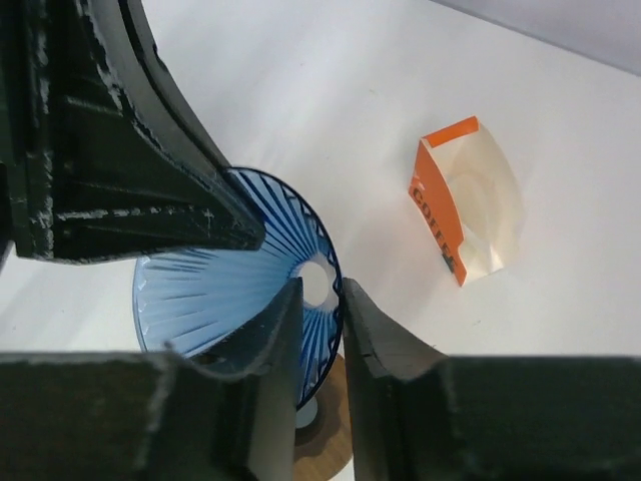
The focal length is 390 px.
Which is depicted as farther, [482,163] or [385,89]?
[385,89]

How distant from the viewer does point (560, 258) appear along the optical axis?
434 millimetres

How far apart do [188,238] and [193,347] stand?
51 mm

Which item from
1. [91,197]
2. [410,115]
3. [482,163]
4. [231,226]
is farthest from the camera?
[410,115]

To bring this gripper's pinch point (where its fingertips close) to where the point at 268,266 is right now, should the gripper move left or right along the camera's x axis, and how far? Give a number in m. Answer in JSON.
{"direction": "left", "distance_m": 0.026}

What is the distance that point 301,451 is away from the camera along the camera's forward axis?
26.3 cm

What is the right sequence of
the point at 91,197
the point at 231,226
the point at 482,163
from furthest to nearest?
the point at 482,163
the point at 231,226
the point at 91,197

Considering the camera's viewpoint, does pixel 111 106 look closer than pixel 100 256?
Yes

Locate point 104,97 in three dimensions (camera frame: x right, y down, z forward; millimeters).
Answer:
(-59, -39, 104)

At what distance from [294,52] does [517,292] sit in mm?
421

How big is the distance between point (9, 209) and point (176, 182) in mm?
48

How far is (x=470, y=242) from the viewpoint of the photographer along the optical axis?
35.8 cm

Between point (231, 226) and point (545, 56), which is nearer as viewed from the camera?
point (231, 226)

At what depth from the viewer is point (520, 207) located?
360 mm

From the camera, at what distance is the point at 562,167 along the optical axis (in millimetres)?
467

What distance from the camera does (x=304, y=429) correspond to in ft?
0.887

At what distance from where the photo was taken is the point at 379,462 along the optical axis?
0.066m

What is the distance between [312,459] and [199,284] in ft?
0.514

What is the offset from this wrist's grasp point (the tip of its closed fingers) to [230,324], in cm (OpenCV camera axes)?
(-4.3, 2.1, 3.3)

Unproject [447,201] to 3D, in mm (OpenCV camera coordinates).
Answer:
(111, -38, 356)

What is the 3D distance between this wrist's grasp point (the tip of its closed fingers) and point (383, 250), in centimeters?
30.6

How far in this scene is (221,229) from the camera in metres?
0.158

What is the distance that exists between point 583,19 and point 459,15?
6.03 inches

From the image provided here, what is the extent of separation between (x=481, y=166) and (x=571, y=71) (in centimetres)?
28.8

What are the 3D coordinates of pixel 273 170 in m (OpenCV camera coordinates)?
(-0.063, -0.090, 0.487)

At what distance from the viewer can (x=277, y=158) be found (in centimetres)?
49.1

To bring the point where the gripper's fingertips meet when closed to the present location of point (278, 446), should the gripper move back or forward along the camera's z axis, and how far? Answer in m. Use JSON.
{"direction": "back", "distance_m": 0.073}
